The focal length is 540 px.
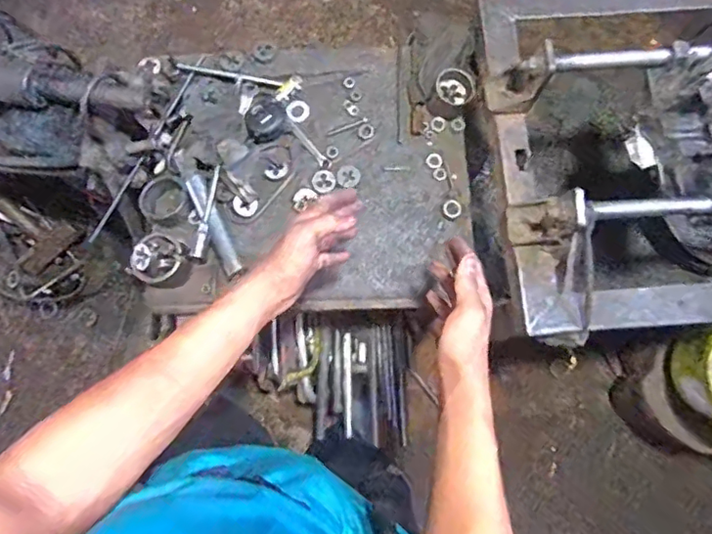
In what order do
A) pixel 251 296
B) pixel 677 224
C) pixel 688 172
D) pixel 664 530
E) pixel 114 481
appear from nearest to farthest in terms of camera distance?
pixel 114 481, pixel 251 296, pixel 688 172, pixel 677 224, pixel 664 530

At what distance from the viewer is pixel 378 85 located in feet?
2.802

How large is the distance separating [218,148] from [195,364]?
42.5 cm

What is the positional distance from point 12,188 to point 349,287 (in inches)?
36.68

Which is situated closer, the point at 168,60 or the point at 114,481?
the point at 114,481

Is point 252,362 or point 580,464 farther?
point 580,464

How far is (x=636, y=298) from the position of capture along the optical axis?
69.7 cm

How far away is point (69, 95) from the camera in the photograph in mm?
756

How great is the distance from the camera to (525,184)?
0.743 m

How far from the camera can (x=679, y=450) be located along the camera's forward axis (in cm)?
128.1

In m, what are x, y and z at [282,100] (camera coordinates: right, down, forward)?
(-0.117, -0.268, 0.854)

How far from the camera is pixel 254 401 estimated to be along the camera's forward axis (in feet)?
4.562

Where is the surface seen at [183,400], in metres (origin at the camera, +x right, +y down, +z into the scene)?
(-0.140, 0.107, 0.455)

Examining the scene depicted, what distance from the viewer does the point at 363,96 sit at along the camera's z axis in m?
0.855

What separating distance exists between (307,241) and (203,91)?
18.77 inches

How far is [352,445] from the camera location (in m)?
1.049

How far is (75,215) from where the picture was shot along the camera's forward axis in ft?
4.272

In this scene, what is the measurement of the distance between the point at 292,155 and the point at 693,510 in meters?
1.210

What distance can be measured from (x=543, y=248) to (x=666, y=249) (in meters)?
0.548

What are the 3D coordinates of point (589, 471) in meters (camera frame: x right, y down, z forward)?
(0.554, 0.481, 1.319)

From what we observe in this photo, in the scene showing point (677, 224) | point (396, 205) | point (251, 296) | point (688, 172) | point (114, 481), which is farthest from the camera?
point (677, 224)

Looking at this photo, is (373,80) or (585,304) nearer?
(585,304)

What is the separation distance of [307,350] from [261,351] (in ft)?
0.303
